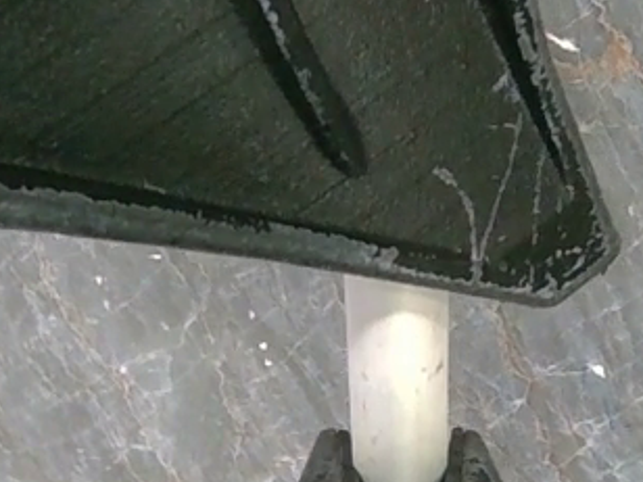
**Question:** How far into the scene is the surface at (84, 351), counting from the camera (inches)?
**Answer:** Roughly 15.9 inches.

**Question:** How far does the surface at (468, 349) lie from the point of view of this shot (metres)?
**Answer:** 0.325 metres from the camera.

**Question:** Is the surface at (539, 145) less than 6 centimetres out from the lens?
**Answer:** No.

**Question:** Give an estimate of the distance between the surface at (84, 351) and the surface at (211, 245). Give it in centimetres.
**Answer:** About 33.7 centimetres, straight-line.

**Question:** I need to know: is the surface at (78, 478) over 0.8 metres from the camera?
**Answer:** No.

